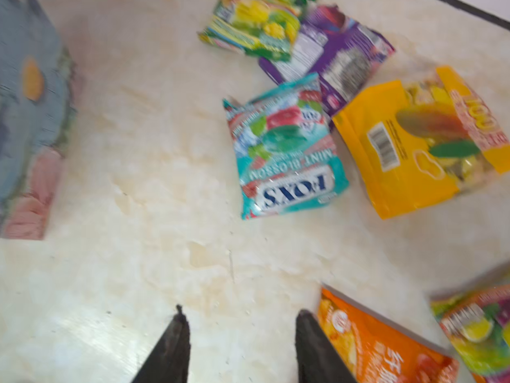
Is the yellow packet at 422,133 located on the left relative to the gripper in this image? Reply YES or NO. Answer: NO.
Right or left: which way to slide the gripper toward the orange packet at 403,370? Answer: Right.
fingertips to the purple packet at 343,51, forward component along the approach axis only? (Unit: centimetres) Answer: Approx. 32.4 centimetres.
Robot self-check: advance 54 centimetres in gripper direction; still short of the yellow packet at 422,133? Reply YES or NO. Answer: NO.
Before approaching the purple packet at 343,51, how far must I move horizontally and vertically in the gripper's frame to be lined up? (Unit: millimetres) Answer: Right 140 millimetres / up 54 millimetres.
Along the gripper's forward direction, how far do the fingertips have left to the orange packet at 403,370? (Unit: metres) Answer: Approx. 0.098 metres.
